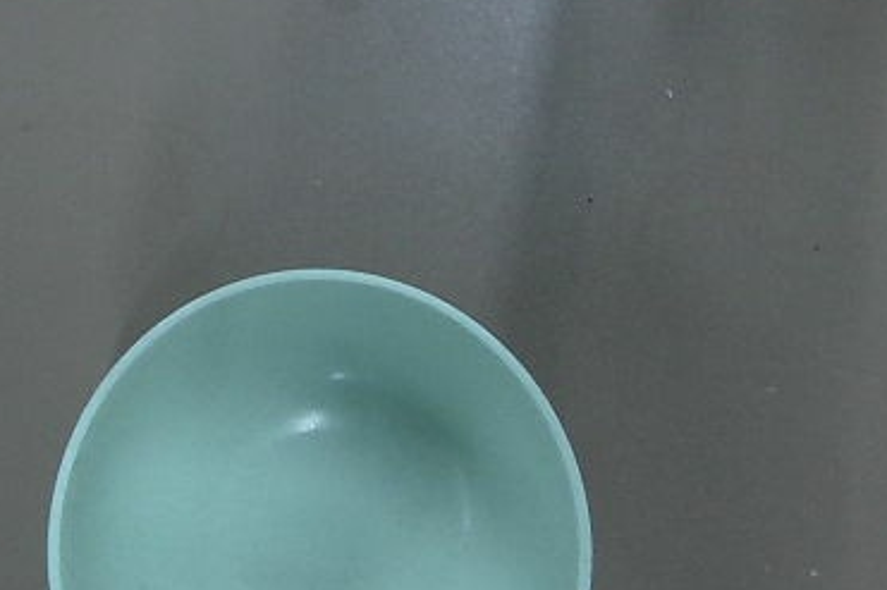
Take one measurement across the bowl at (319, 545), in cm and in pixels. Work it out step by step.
Physical size ≈ 13.4 cm
Edge pixels: (51, 518), (586, 518)
Size in pixels = 586 - 51 = 535 px
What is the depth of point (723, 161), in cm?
35.0
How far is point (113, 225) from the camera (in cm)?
35.6
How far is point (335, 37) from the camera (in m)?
0.37
